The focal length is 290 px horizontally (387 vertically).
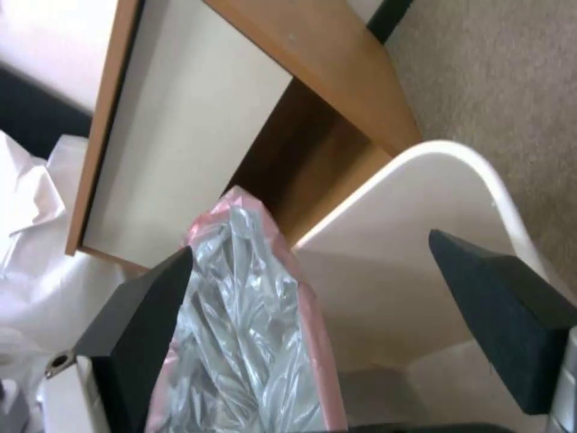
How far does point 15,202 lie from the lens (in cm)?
52.9

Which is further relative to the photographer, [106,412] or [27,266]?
[27,266]

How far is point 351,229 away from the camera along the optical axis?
214 millimetres

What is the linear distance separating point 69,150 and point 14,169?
9.6cm

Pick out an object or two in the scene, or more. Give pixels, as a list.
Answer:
- bag (253, 336)

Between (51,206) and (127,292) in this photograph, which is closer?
(127,292)

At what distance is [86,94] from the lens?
2.191 feet

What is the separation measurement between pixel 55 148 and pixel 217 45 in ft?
1.724

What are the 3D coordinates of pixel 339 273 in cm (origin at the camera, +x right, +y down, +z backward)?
(4.5, 3.7, -25.6)

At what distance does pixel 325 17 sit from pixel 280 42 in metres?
0.182

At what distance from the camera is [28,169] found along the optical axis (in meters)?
0.570

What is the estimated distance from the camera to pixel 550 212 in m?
0.340

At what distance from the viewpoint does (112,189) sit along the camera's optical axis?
1.276 feet

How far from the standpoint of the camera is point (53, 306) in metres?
0.470

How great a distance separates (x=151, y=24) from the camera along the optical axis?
270 millimetres

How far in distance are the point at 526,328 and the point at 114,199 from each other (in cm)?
44.4

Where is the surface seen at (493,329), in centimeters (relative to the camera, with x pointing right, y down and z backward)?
(6.3, 2.6, -9.0)

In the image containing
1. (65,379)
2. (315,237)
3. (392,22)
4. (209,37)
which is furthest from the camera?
(392,22)
